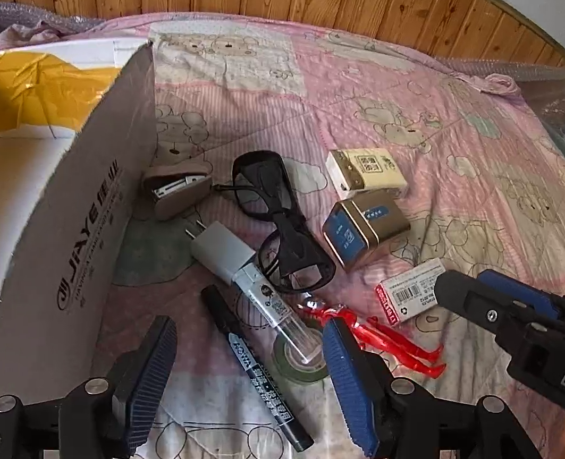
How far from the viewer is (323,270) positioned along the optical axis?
243 mm

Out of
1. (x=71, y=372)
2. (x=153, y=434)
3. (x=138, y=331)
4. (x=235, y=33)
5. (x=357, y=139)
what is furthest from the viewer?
(x=235, y=33)

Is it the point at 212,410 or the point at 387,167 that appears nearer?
the point at 212,410

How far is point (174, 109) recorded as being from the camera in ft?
1.140

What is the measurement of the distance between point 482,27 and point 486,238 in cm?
53.7

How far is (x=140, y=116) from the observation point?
22.6 centimetres

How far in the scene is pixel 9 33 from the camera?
34.3 cm

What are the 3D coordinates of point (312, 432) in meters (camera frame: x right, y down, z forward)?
(0.024, 0.139, 0.194)

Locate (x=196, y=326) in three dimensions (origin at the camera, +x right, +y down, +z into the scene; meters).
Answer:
(-0.060, 0.070, 0.220)

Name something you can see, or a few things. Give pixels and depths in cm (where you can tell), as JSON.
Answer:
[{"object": "clear tube", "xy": [281, 314]}, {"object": "cardboard box", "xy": [90, 218], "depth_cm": 16.8}, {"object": "black marker", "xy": [250, 360], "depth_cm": 20.6}, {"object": "white charger", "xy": [220, 250], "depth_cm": 24.1}, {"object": "black glasses", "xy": [280, 222]}]

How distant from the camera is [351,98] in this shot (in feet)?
1.432

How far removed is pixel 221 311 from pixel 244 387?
0.184 feet

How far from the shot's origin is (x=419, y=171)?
370mm

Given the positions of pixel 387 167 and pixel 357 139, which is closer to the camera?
pixel 387 167

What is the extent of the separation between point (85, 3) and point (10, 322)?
623 millimetres

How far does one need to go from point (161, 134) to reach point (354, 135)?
226mm

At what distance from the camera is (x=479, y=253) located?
1.040 feet

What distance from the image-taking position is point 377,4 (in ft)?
1.650
